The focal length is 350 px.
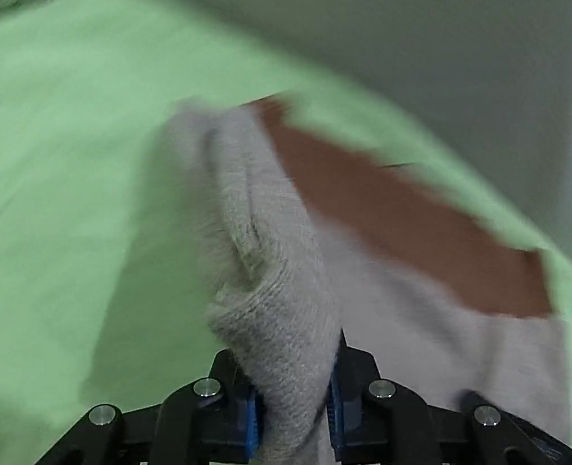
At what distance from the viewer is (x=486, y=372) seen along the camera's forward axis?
216 millimetres

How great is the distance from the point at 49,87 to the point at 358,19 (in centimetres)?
34.3

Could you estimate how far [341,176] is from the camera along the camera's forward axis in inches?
11.45

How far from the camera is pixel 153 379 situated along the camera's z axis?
0.193 m

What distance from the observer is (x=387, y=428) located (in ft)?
0.211

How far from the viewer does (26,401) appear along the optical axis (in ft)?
0.484

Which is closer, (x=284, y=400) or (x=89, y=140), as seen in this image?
(x=284, y=400)

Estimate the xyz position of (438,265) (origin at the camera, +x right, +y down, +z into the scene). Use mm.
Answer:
(129, 28, 276)

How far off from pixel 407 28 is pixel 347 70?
89 millimetres

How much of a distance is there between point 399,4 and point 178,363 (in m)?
0.411

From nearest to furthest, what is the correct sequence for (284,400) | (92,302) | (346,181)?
1. (284,400)
2. (92,302)
3. (346,181)

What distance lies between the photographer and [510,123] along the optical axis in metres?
0.324

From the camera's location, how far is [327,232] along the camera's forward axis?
265 mm

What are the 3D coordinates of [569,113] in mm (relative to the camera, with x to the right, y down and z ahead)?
(306, -128, 267)

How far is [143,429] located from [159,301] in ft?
0.538

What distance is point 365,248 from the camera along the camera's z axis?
0.878 feet

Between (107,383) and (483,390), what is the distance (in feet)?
0.853

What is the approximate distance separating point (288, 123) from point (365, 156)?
3.00 inches

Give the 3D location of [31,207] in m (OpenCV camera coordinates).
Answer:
(-0.185, -0.017, 0.204)

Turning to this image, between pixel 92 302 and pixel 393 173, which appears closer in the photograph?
pixel 92 302

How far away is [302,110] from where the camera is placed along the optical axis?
0.307 metres

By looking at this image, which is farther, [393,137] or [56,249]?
[393,137]

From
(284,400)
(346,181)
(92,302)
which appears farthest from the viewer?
(346,181)
